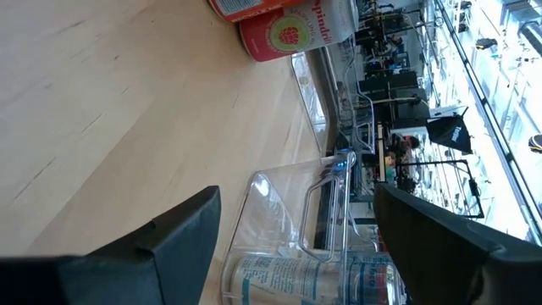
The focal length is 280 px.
What lateral offset do the fingertips have to make up to be aligned with the can at (303, 26) in centimetres?
The left-right offset of the can at (303, 26) with respect to the end effector is 2.3 cm to the right.
Identify whether the end effector should move up or down in the wrist image to point at the can at (303, 26).
To point right at the can at (303, 26), the image-frame shift for the gripper is up.
What is the projected distance from the fingertips to the can at (303, 26) along the approach direction in centimetres?
For the fingertips to be even with the can at (303, 26), the arm must advance 20.2 cm.
